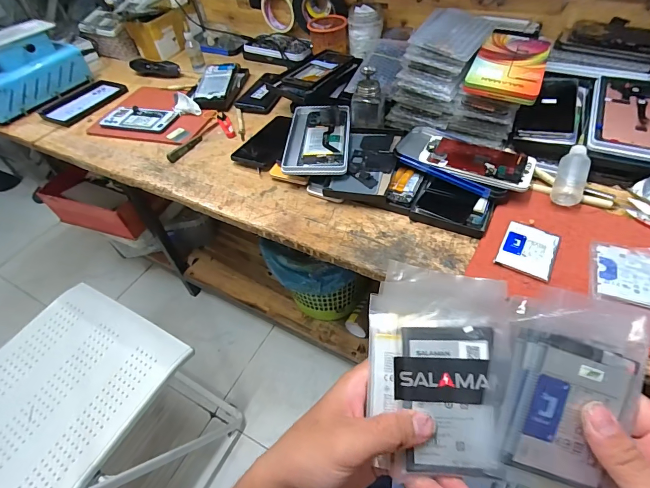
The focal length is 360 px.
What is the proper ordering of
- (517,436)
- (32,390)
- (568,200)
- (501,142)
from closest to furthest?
(517,436) < (568,200) < (501,142) < (32,390)

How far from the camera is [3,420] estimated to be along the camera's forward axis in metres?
0.654

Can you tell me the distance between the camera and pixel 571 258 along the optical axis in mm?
442

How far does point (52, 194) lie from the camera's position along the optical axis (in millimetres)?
1009

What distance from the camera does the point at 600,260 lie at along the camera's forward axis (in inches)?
17.04

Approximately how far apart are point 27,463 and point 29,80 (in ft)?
2.365

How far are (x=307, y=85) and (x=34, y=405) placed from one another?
776mm

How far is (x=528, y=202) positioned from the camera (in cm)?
51.1

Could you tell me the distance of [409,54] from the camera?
1.828 feet

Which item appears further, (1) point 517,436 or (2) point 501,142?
(2) point 501,142

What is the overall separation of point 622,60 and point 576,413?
596 millimetres

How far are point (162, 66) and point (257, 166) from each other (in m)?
0.419

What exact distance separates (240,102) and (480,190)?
1.647ft

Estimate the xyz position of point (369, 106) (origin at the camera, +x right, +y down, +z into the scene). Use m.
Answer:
(0.075, -0.232, 0.610)

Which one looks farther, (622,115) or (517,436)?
(622,115)

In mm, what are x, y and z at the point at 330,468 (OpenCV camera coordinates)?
(4, 148, 241)

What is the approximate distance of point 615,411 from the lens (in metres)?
0.229

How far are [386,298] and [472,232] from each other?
260 mm

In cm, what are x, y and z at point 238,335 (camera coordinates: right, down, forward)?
(-27.7, 29.3, 117.6)

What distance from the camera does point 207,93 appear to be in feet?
2.419

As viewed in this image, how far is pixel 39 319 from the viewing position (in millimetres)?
780

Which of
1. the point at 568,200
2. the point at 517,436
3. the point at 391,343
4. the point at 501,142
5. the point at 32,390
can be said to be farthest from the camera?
the point at 32,390

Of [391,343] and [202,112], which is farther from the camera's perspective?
[202,112]
